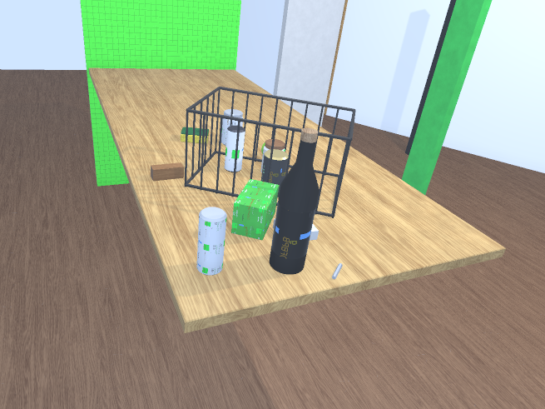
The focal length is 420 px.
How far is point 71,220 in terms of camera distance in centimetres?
216.1

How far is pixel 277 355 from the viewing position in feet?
5.167

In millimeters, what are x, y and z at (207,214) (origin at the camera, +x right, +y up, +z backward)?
(-123, -19, -788)

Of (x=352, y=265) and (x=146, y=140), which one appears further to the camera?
(x=146, y=140)

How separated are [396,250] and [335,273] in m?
0.206

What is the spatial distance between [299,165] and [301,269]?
0.236 meters

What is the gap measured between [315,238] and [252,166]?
25.1 centimetres

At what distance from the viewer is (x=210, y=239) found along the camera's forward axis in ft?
2.602

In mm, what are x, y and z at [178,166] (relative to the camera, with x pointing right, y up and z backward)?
(-268, 109, -1183)

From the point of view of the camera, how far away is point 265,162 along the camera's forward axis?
3.660 ft

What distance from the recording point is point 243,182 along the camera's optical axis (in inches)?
48.24

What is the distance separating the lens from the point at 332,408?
4.634 ft

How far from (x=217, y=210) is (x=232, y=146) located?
1.510 ft

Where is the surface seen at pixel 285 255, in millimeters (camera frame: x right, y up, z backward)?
(27, -103, -854)

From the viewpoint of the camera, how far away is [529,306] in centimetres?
203.3

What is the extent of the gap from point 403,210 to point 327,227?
0.878ft

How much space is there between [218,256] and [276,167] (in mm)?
370

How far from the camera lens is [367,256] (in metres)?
0.970

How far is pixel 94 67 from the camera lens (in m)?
2.183
